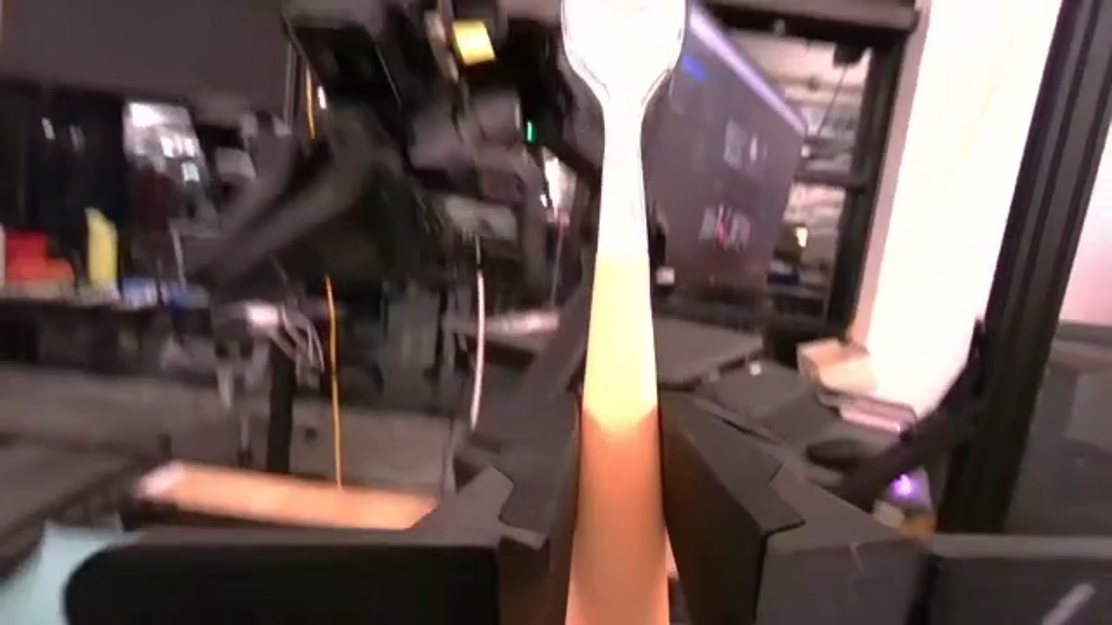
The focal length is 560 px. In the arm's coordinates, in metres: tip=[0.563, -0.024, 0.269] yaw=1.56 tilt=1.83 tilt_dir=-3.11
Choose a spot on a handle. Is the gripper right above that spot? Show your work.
Handle: pixel (619, 417)
Spot straight below the gripper: (613, 416)
Offset right in the picture ≈ -0.001 m
Offset up in the picture ≈ -0.012 m
Picture right, in the arm's axes = (cos(yaw), sin(yaw)) = (cos(1.56), sin(1.56)) = (0.011, 1.000)
Picture up, in the arm's axes = (-sin(yaw), cos(yaw)) = (-1.000, 0.011)
Move = offset right × picture right + offset up × picture up = -0.001 × (0.011, 1.000) + (-0.012) × (-1.000, 0.011) = (0.012, -0.001) m
Goal = tip + move = (0.563, -0.024) + (0.012, -0.001) = (0.575, -0.025) m
Distance to move = √(0.012² + (-0.001)²) = 0.012 m
Lined up (within 0.02 m)? 0.012 < 0.02, so yes
